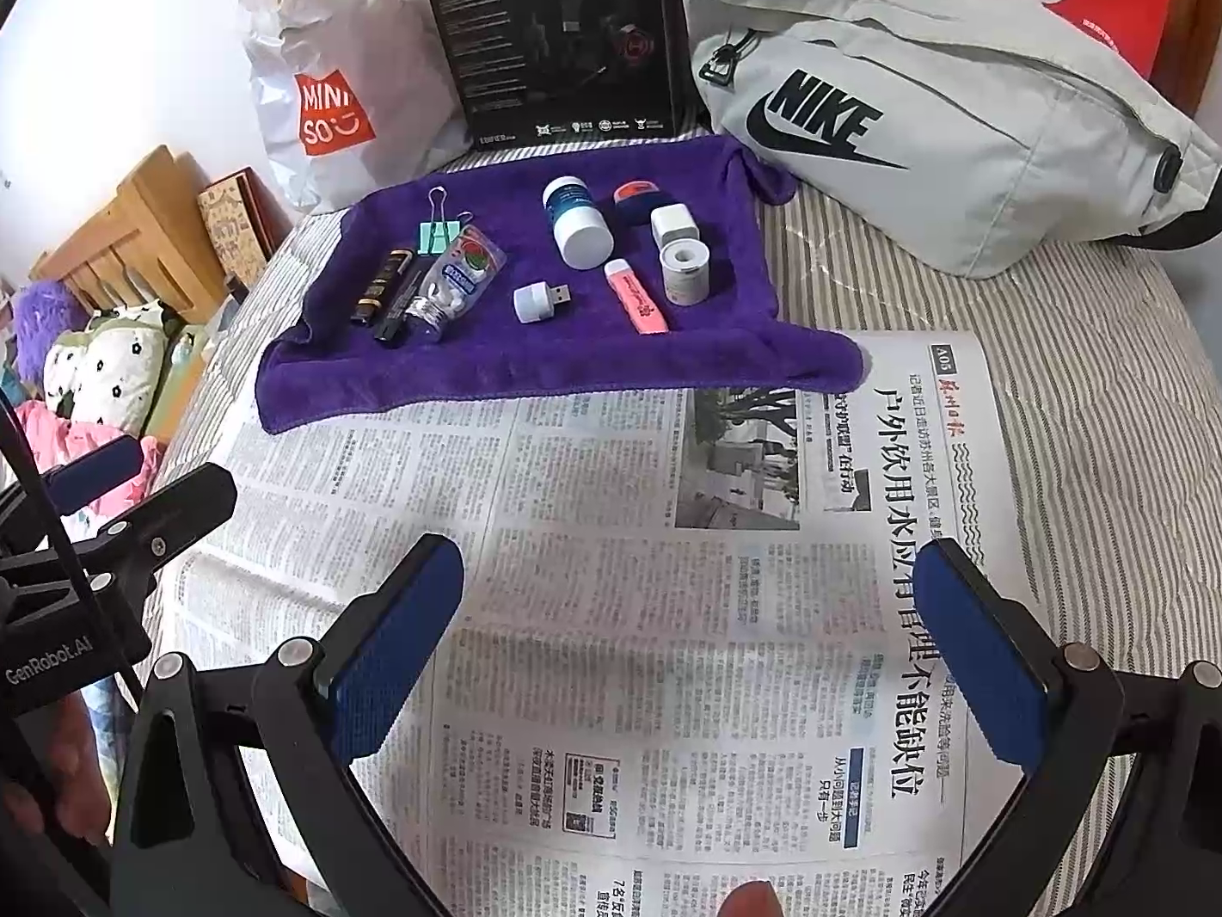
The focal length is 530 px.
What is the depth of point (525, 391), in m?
0.30
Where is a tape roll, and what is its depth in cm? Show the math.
Pixel: (684, 259)
Edge pixels: (685, 238), (685, 305)
Size in pixels = 305 - 238 = 67 px
Actual size ≈ 4.2 cm
Depth = focal length · actual size / size in pixels = 530 · 4.2 / 67 = 33.2 cm
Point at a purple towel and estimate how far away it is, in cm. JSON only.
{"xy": [326, 367], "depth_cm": 28.4}
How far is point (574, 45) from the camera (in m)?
0.39
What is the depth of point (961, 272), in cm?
33.2
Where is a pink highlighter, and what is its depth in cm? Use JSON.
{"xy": [641, 310], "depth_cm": 31.2}
